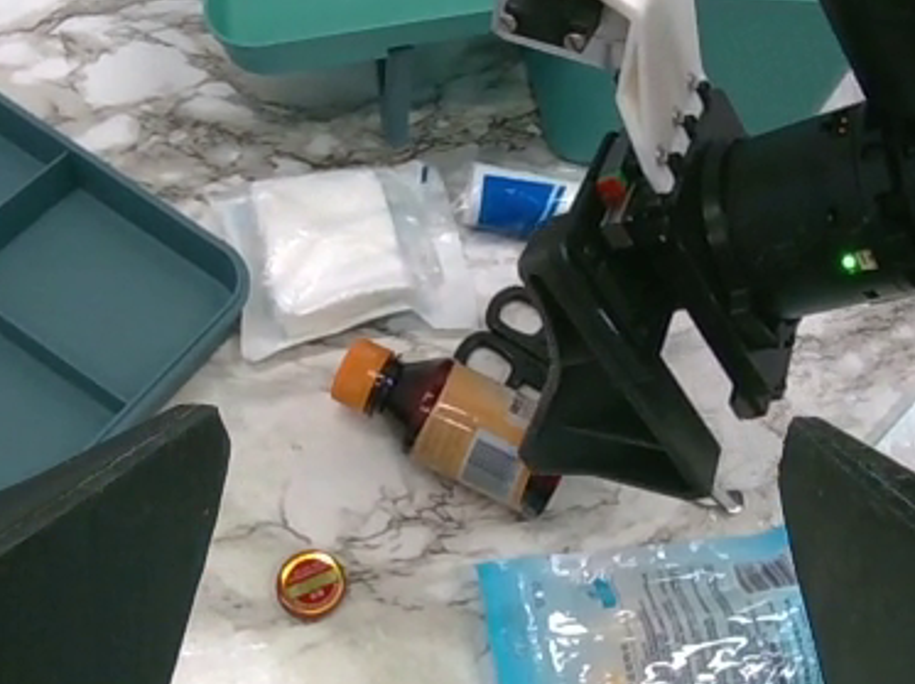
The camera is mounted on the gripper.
In the camera image, which side of the hand is the brown bottle on: right or left? Answer: left
The small packet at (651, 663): which way does the brown bottle have to move to get there, right or left? Answer: right
Quick one: in the image, is the brown bottle down or up from the small packet? Answer: up
